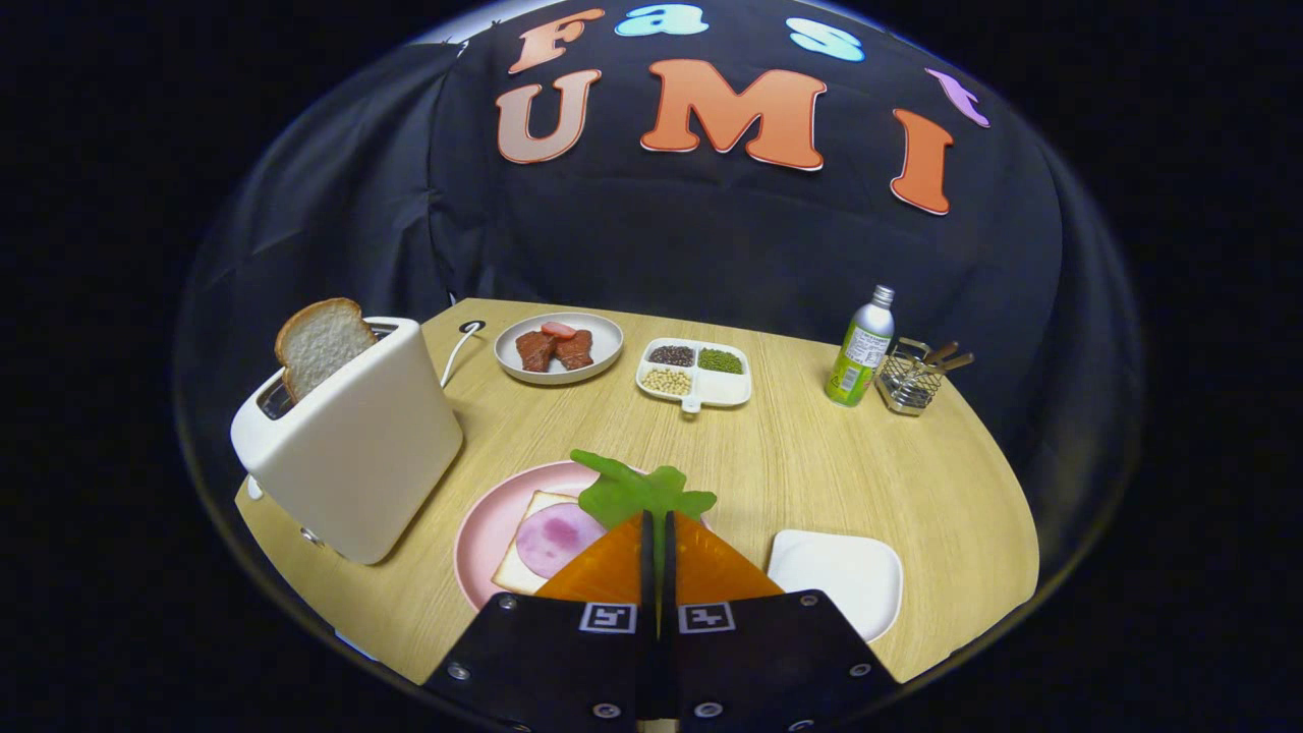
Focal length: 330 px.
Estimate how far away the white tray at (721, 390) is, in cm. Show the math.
Physical size ≈ 16.1 cm
Edges: (637, 369), (751, 384)
Size in pixels = √((751 − 637)² + (384 − 369)²) = 115 px
Distance from the camera = focal length × physical size ÷ size in pixels = 330 × 16.1 ÷ 115 = 46.2 cm
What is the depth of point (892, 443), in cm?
37.1
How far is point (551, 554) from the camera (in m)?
0.20
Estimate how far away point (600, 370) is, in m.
0.45
